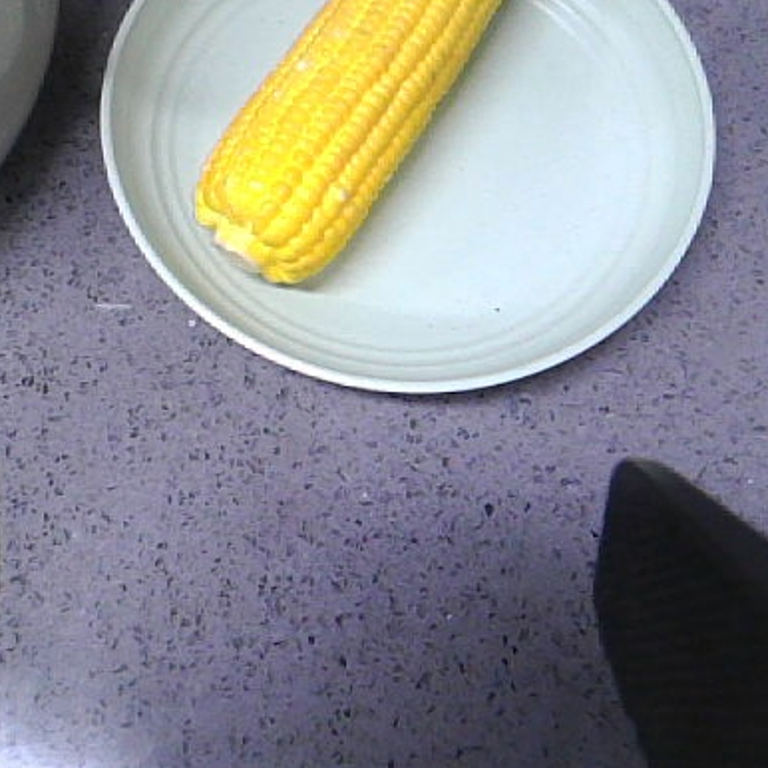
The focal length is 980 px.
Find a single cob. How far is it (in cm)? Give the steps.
Location: (369, 64)
Endpoints: (325, 4), (448, 90)
Size in pixels = sqrt((448 - 325)**2 + (90 - 4)**2) = 150 px
Physical size ~ 4.7 cm
Distance from the camera = focal length * physical size / size in pixels = 980 * 4.7 / 150 = 30.7 cm
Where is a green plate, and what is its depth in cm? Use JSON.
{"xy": [568, 217], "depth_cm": 32.4}
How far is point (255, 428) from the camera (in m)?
0.304
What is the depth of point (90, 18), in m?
0.366
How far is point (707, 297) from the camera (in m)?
0.325
